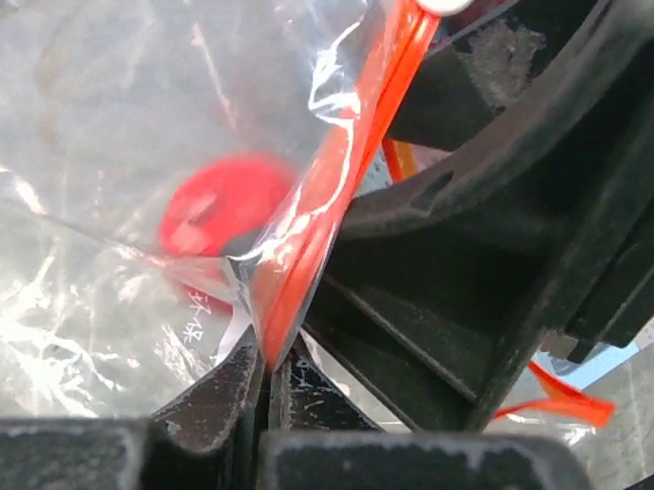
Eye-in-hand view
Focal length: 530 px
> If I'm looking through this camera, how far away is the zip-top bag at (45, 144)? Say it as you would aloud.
Fourteen inches
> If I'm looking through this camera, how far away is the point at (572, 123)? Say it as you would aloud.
Three inches
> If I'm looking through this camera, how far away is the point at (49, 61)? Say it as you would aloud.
Fifteen inches
